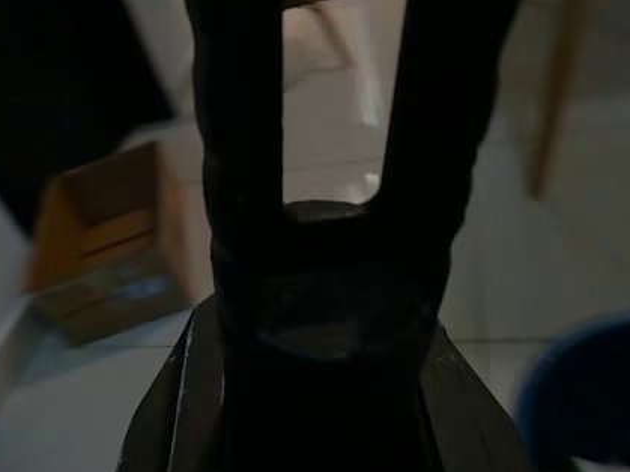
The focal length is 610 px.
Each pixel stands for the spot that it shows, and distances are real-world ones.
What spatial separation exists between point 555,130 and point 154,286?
0.79m

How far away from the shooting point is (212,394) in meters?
0.07

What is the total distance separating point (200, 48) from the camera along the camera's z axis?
5.9cm

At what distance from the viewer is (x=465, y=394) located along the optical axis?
0.256ft

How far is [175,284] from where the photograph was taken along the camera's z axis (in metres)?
1.16

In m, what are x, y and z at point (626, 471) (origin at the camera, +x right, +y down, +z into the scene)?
(0.319, 0.242, 0.680)

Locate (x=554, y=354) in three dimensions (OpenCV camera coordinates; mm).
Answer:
(241, 119, 654)

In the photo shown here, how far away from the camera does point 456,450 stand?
0.07 metres

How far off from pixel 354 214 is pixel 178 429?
1.25 inches

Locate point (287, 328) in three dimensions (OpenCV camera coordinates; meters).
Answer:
(-0.003, 0.010, 0.065)

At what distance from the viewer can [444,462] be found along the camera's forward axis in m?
0.07

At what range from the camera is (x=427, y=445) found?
7.2 cm

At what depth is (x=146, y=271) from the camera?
112.1 centimetres

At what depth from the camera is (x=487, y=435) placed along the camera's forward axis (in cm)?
7.3
